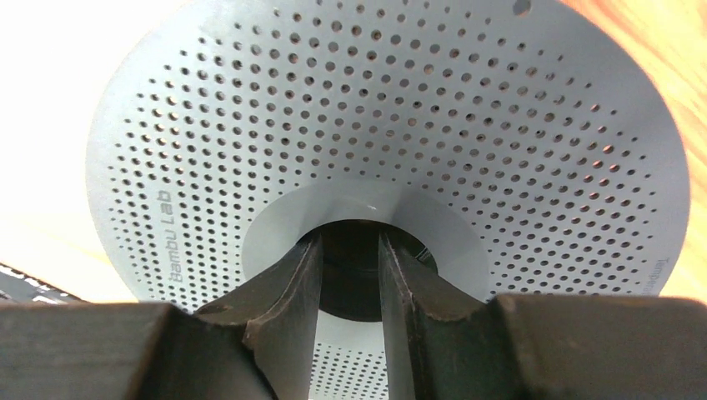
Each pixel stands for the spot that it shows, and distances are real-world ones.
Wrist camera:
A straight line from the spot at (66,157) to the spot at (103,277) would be 10.3 cm long.
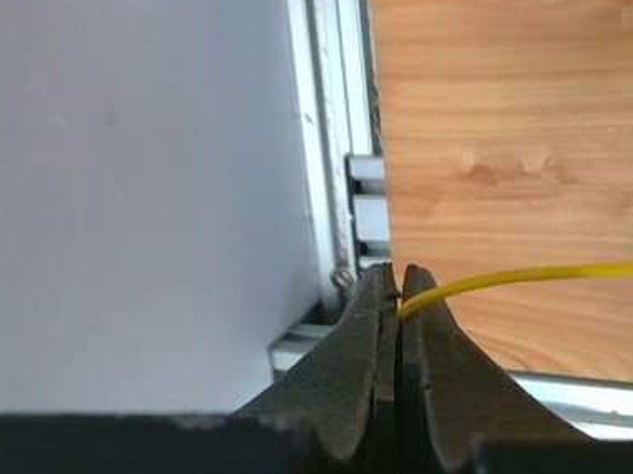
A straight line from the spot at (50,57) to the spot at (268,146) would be 12.8 cm long.
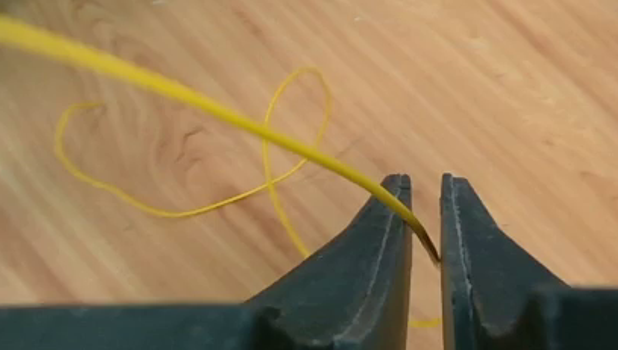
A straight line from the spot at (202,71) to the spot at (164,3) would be 5.5 cm long.
